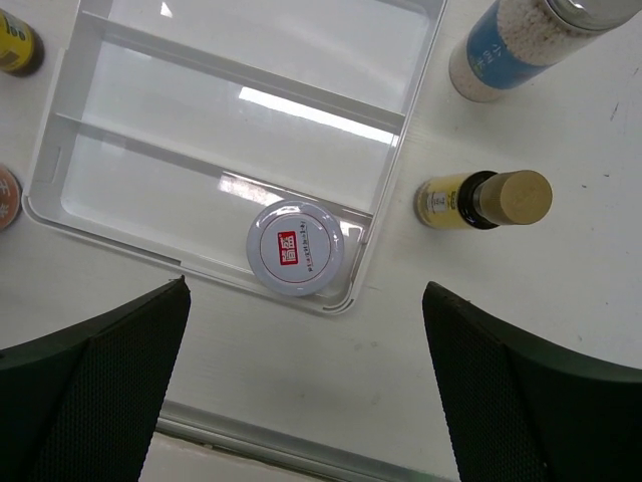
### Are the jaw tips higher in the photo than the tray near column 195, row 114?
No.

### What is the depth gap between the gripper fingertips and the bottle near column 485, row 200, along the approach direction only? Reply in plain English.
Close to 73 mm.

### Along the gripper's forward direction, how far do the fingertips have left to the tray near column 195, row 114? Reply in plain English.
Looks like 214 mm.

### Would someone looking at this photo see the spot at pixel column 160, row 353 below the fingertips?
Yes.

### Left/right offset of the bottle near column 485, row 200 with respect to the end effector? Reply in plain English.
Roughly 95 mm right for the bottle near column 485, row 200.

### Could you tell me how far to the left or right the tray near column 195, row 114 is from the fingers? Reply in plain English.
102 mm left.

